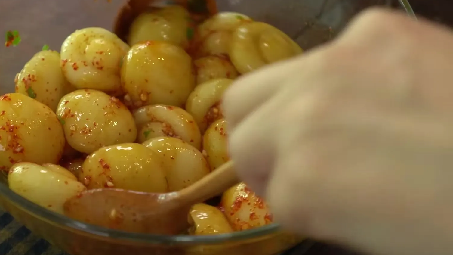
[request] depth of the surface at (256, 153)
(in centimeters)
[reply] 21
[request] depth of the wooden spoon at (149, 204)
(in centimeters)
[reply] 32
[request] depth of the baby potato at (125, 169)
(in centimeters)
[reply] 35
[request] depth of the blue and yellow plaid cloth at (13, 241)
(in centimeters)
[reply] 36
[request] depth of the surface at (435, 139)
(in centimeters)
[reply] 19
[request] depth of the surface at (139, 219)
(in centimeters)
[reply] 32
